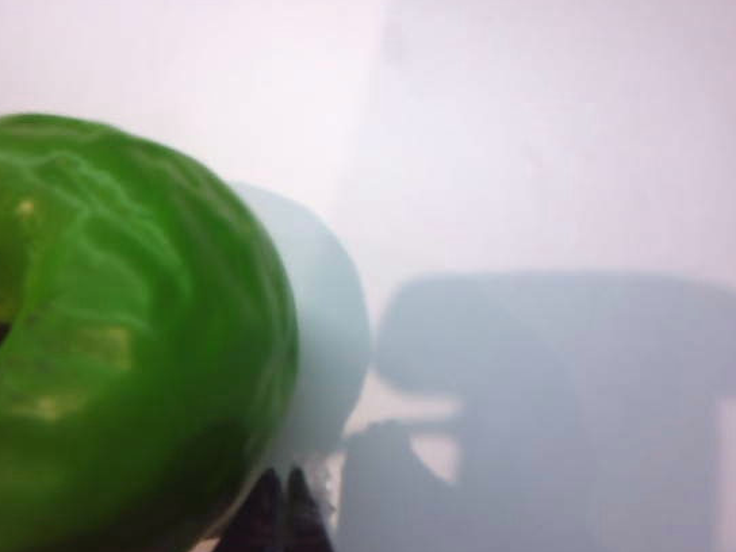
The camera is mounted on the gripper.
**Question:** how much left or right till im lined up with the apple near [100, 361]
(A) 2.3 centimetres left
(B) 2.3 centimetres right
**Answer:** A

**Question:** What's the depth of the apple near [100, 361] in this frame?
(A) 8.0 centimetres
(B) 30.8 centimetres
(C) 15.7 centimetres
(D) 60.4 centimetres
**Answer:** A

